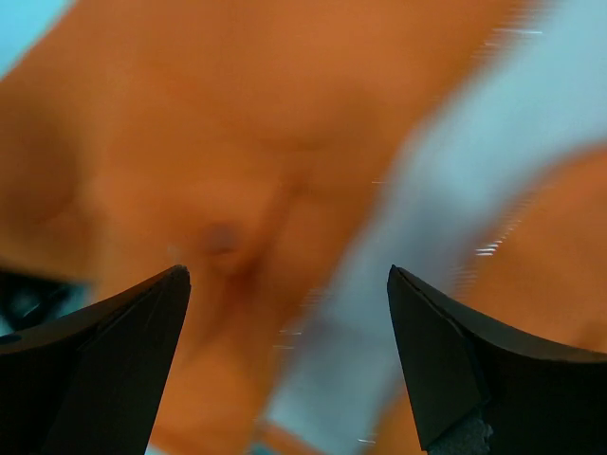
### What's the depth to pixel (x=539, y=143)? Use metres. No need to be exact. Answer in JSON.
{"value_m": 0.16}

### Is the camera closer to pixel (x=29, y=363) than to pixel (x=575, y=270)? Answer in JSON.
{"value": true}

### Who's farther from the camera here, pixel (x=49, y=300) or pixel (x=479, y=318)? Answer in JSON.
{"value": "pixel (x=49, y=300)"}

